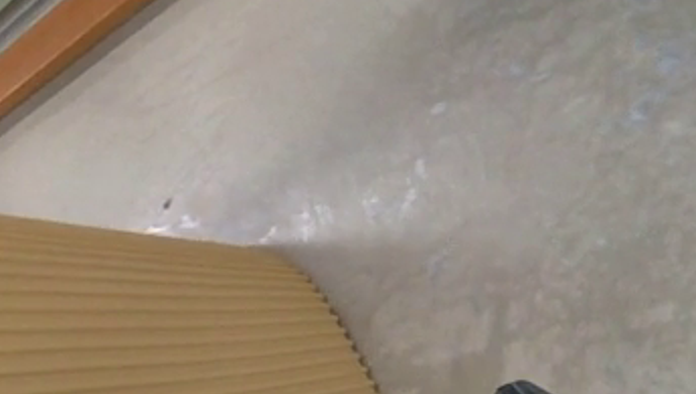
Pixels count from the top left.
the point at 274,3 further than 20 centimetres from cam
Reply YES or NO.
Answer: YES.
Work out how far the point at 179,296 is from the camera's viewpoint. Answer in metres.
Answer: 0.240 metres.
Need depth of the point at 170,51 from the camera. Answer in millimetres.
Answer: 357 millimetres.
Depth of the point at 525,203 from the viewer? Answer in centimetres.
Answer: 27.6 centimetres.
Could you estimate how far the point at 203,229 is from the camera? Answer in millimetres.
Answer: 345 millimetres.
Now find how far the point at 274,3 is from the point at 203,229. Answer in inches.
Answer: 3.5 inches.
